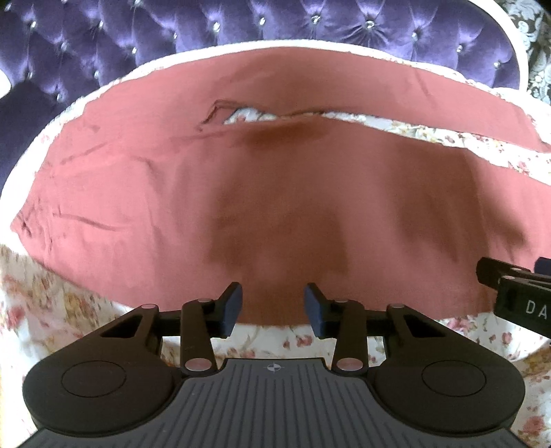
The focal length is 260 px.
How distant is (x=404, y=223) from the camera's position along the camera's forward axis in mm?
216

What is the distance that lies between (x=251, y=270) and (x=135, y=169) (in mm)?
187

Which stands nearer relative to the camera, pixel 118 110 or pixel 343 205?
pixel 343 205

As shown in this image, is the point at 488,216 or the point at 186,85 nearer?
the point at 488,216

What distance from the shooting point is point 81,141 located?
0.956 feet

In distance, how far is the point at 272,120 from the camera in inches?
10.42

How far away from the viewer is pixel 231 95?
30.4cm

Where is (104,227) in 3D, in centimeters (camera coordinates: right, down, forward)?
(-19.2, -0.4, 24.5)

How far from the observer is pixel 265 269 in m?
0.209

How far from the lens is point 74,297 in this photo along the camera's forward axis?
223 millimetres

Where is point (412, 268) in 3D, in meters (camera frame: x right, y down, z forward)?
(0.119, 0.032, 0.197)

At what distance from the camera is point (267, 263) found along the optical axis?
0.692 feet

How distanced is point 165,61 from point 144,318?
0.530m

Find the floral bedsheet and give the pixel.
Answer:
(51,302)

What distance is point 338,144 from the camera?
0.830 ft

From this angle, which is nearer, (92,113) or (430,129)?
(430,129)

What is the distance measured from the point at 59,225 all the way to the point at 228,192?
24.5cm

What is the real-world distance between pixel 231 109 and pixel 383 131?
18.0 centimetres
